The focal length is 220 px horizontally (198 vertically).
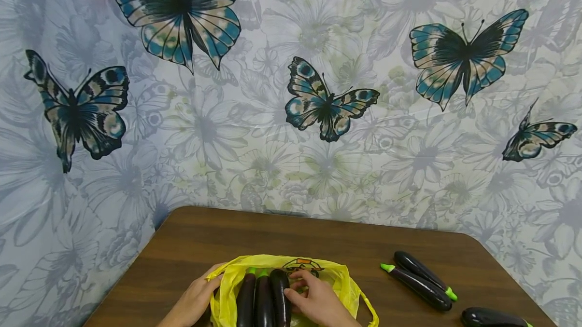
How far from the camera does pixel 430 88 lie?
20.22 inches

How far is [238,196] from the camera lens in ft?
2.293

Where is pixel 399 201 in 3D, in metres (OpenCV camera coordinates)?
(0.336, 0.131, 0.683)

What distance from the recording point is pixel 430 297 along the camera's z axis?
0.506m

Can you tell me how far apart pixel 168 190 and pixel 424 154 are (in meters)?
0.736

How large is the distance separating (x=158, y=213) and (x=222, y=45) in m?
0.527

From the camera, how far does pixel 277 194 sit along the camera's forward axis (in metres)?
0.721

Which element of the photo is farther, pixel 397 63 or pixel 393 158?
pixel 393 158

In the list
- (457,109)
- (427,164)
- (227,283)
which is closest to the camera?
(227,283)

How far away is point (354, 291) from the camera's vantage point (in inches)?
18.59

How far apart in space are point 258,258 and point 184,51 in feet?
1.725

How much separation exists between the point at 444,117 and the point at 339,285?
51.8 centimetres

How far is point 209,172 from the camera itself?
0.659 meters

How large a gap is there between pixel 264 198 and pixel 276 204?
0.058 metres

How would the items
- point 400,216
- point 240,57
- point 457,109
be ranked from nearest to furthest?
point 240,57 < point 457,109 < point 400,216

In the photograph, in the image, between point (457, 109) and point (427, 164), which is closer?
point (457, 109)

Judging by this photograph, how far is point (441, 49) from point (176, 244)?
2.647 ft

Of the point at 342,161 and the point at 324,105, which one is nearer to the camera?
the point at 324,105

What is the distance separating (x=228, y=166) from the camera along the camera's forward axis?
2.080ft

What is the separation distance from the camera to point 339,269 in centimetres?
51.1

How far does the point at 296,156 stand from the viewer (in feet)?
2.125

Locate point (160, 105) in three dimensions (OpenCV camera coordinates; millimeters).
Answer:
(-315, -155, 549)

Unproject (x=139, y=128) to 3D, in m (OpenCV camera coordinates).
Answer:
(-0.340, -0.088, 0.512)
